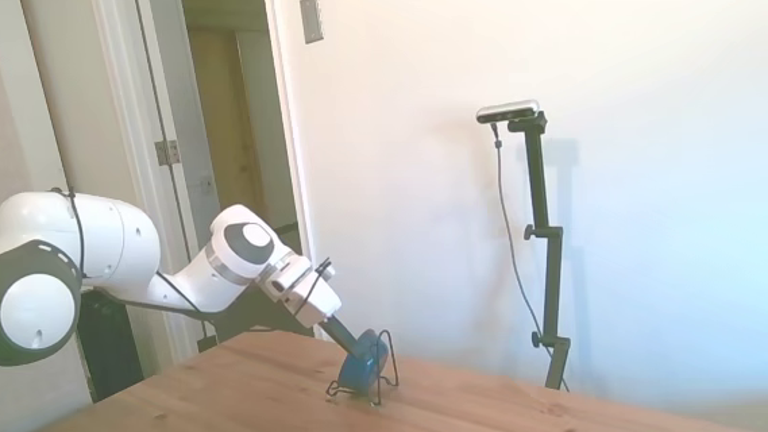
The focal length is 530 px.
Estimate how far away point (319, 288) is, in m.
0.863
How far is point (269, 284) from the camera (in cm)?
91.0
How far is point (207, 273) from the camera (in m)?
0.838
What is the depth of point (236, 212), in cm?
91.5
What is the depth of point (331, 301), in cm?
86.0
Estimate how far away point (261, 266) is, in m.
0.847
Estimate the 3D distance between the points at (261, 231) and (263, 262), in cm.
5.9
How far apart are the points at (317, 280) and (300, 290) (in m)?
0.034
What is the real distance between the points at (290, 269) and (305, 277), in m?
0.028
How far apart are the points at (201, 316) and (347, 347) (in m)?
0.258
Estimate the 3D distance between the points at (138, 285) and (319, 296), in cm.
28.4
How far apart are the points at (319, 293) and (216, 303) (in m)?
0.168
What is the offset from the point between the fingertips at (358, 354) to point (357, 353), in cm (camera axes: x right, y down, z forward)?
-0.3, -0.4, -0.9
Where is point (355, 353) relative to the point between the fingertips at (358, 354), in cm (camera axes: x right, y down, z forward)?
-0.5, -0.4, -1.0
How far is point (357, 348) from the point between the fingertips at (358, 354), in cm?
1.4
